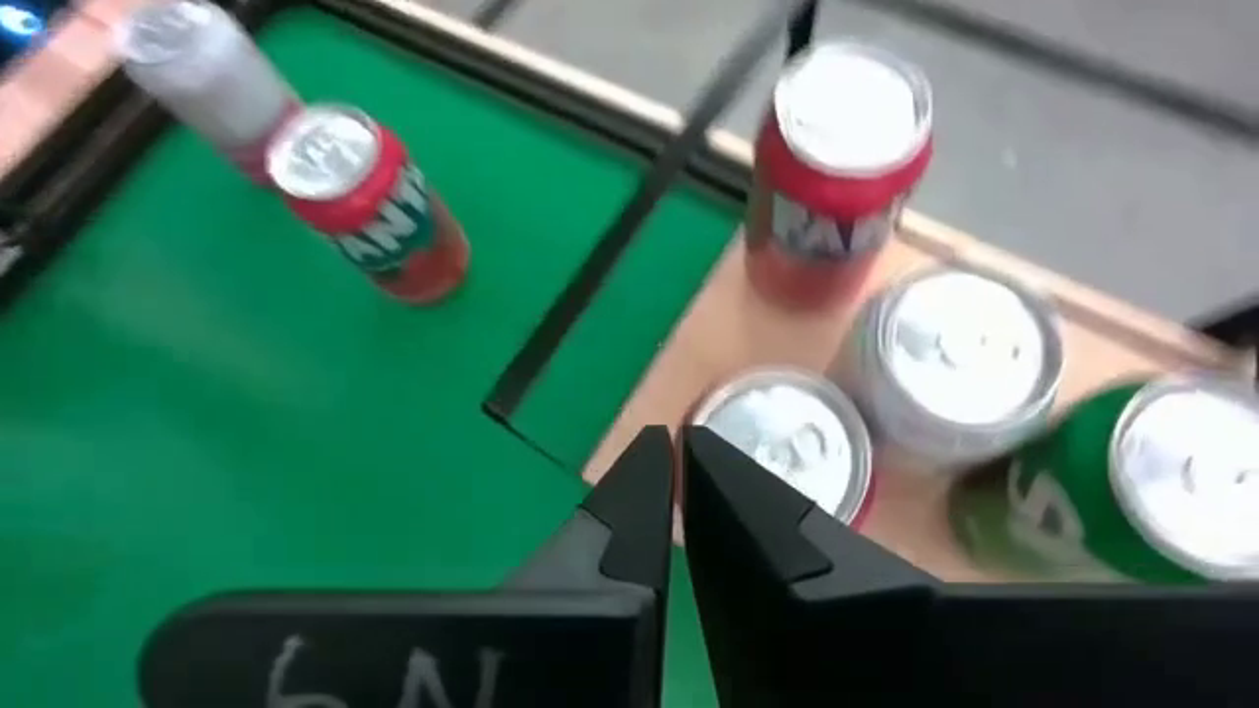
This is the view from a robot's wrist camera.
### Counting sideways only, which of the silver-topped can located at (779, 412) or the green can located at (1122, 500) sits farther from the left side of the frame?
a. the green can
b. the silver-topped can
a

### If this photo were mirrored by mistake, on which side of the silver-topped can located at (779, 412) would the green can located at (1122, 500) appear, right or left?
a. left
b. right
a

